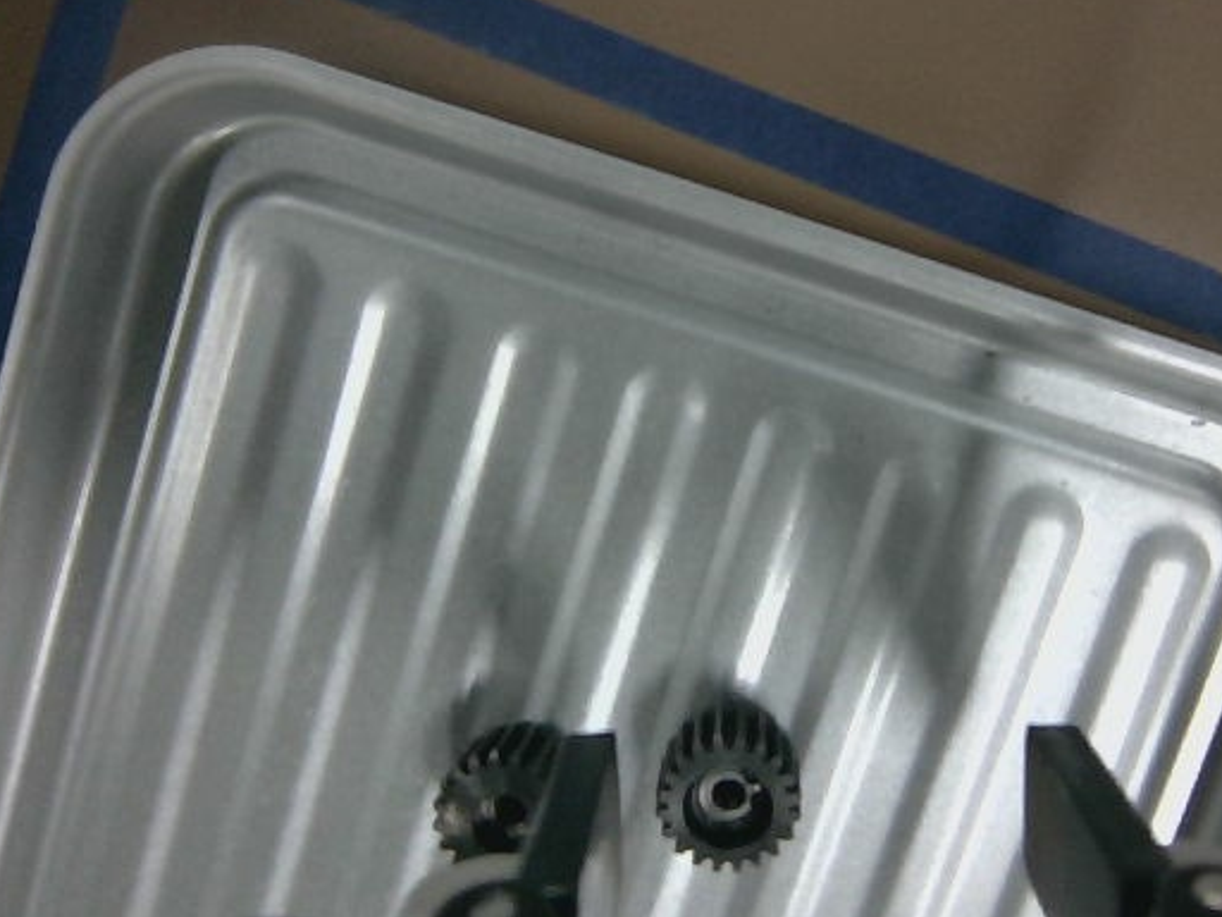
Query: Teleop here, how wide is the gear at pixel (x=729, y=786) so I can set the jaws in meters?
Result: 0.020 metres.
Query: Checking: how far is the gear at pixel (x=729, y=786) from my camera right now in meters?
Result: 0.166 metres.
